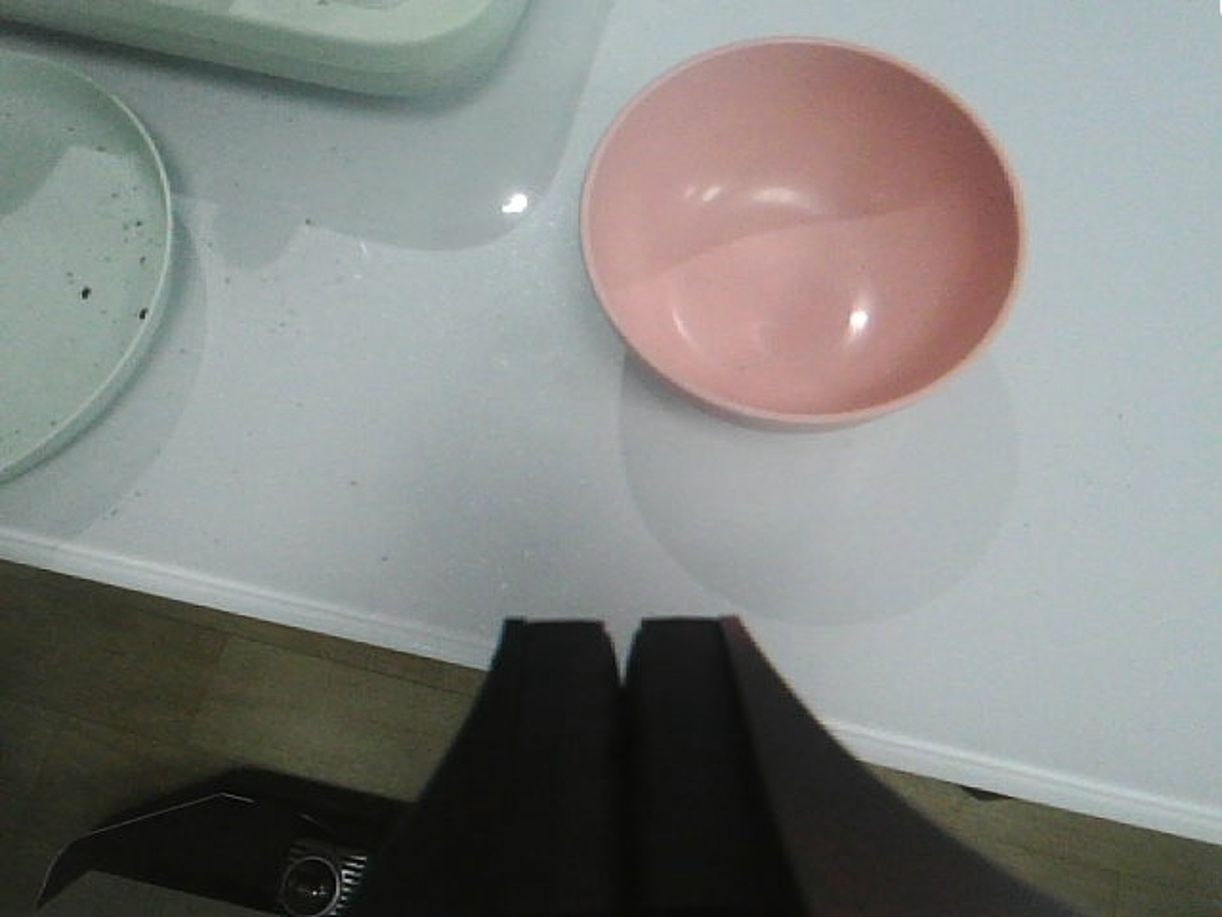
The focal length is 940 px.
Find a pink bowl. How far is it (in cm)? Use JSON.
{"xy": [804, 220], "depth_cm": 33.5}
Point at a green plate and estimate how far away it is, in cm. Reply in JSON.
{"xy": [86, 224], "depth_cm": 35.5}
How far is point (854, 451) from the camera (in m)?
0.32
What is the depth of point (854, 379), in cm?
31.7
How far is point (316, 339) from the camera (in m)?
0.34
